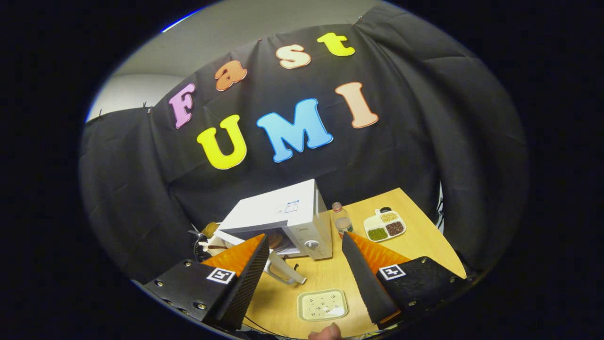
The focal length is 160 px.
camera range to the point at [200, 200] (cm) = 83.2
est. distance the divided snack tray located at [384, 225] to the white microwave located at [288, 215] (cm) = 38.8
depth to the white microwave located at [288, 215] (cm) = 44.4
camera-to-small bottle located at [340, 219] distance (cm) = 47.6
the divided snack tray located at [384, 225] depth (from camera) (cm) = 50.5
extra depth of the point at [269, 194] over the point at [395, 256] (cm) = 55.3
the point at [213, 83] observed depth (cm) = 59.3
